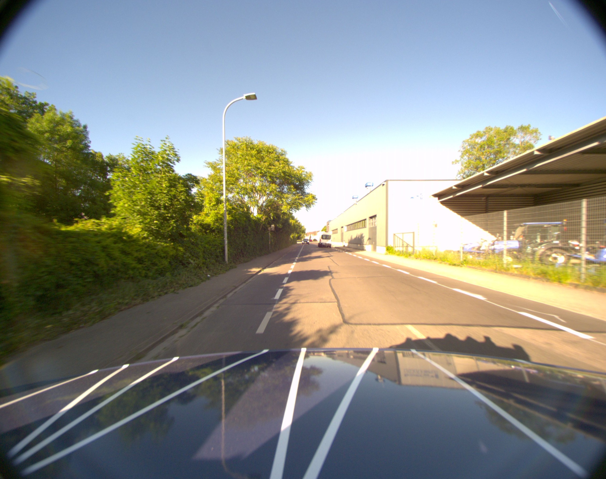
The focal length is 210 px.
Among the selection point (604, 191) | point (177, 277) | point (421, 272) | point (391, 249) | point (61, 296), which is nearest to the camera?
point (61, 296)

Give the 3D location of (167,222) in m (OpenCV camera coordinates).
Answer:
(-4.92, -0.69, 7.65)

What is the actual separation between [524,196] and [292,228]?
87.0ft

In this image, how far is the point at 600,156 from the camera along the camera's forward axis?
8905 millimetres

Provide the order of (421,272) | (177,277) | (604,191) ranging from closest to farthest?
(177,277) < (421,272) < (604,191)

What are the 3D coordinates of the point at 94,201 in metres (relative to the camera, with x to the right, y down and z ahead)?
(-28.91, -5.53, 29.33)

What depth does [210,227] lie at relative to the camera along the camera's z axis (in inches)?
471

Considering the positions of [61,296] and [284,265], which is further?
[284,265]

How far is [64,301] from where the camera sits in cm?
378

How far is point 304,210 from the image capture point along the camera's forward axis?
62.7 feet

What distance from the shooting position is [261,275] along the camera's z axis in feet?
32.4

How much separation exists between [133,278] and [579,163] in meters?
18.8

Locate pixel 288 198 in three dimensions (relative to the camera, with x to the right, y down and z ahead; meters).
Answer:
(-1.14, -3.17, 15.69)

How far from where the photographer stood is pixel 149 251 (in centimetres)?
670

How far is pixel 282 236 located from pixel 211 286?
24.4m

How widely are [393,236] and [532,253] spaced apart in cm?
1291

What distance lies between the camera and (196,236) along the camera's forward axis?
9.39 meters

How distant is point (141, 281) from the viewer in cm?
560

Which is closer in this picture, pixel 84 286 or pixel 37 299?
pixel 37 299

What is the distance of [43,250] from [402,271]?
36.5ft

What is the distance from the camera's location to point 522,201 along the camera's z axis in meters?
16.3

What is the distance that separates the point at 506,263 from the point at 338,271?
22.5 feet

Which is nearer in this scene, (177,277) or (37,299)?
(37,299)
